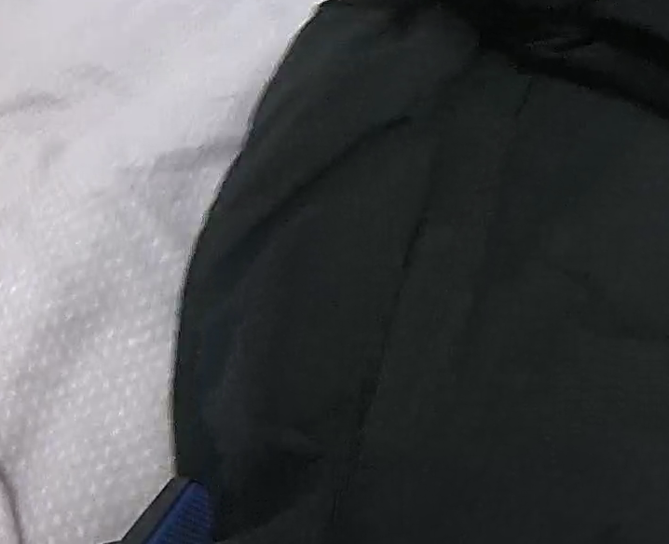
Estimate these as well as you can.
Please report how much more distance separates the camera from the surface at (27, 388) than from the surface at (325, 391). approximately 1.0in
Depth of the surface at (69, 266) minus depth of the large black padded jacket near (552, 310)? approximately 1.2in
Looking at this photo, is the surface at (127, 373) or the surface at (374, 44) farther from where the picture was taken? the surface at (374, 44)
Find the depth of the surface at (306, 128). approximately 7.7in
What's the distance to the surface at (137, 378) from the camera position? approximately 7.4in
dist the surface at (27, 388) to the large black padded jacket near (552, 310)? approximately 7.2in
